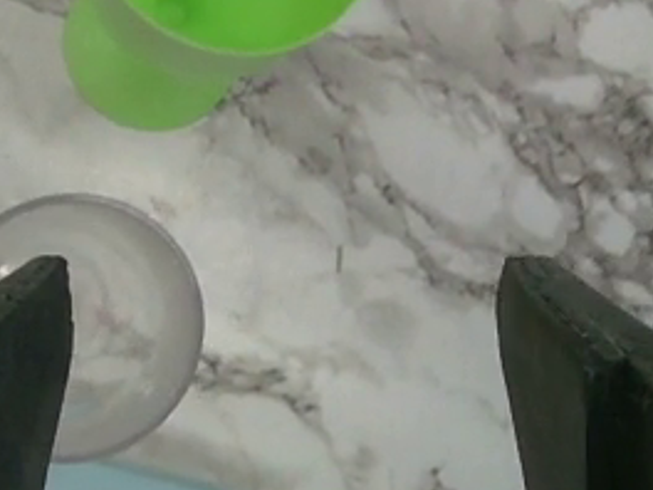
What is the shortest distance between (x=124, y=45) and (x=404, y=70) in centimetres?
18.9

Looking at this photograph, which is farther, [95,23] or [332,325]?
[332,325]

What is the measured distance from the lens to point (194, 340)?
0.701ft

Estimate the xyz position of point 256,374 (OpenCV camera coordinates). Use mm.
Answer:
(-30, 55, 424)

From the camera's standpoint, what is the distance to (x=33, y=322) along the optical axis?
0.128 meters

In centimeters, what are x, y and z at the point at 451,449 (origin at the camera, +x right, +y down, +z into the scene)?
(5.6, 9.1, 45.1)

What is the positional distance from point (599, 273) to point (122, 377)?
0.321 m

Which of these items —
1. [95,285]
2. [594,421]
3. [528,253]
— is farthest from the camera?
[528,253]

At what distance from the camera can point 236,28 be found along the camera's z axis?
347 mm

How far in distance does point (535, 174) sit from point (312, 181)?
11.2 centimetres

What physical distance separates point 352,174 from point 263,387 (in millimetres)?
101

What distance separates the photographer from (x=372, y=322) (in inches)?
17.36

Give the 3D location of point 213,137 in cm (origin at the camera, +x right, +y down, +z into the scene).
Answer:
(-4.9, -4.7, 42.0)

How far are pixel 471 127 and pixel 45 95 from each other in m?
0.194

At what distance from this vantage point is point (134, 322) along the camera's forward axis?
21.0cm

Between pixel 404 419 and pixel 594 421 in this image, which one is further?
pixel 404 419

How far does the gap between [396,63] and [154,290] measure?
0.264 m

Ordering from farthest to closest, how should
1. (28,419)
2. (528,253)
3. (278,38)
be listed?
(528,253) → (278,38) → (28,419)

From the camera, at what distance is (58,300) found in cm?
14.1

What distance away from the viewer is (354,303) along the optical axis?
439mm

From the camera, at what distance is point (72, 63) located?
0.398 metres

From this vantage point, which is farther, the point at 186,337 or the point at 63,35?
the point at 63,35

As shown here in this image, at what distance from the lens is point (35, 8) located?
399 millimetres
